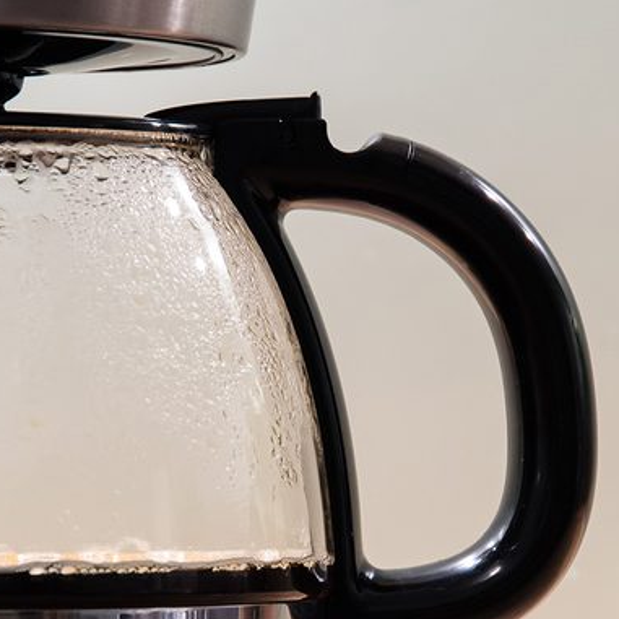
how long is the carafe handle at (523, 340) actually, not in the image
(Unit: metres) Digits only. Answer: 0.117
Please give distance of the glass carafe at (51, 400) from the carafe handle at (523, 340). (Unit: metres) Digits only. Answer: 0.104
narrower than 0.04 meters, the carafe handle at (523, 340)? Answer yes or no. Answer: No.
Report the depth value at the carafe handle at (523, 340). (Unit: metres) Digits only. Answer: 0.699
